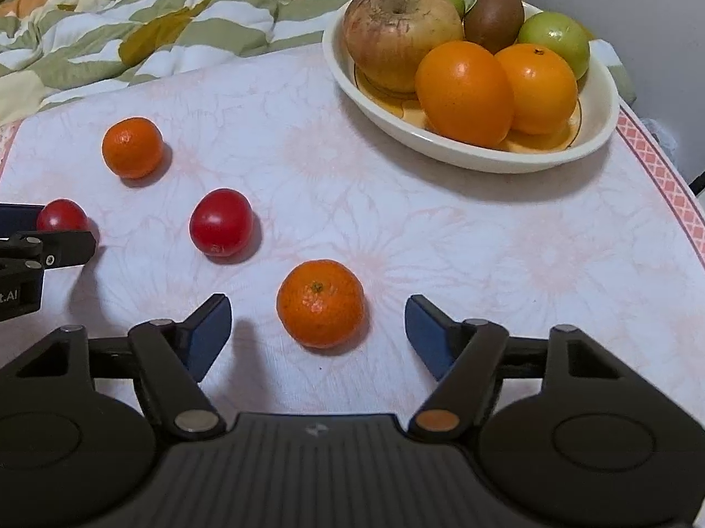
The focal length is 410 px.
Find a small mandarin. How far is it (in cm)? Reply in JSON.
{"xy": [321, 303], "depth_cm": 15.4}
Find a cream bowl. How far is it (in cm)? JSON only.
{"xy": [601, 126], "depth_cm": 19.9}
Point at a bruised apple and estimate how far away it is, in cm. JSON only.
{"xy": [401, 32], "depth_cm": 20.7}
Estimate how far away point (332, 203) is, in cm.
21.4
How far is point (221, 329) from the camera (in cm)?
12.5
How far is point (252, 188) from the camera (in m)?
0.222
